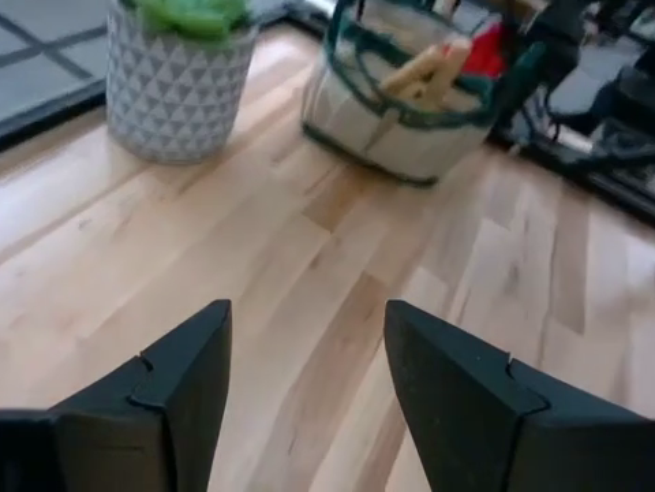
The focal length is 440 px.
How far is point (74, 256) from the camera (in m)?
0.340
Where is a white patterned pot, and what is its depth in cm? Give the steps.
Location: (175, 75)
Endpoints: (107, 75), (239, 101)
Size in the image = √((239 − 107)² + (101 − 75)²) = 135 px
True size ≈ 12.0 cm
Depth = focal length × true size / size in the image = 440 × 12.0 / 135 = 39.1 cm
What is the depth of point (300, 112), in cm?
53.8
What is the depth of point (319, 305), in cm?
37.5
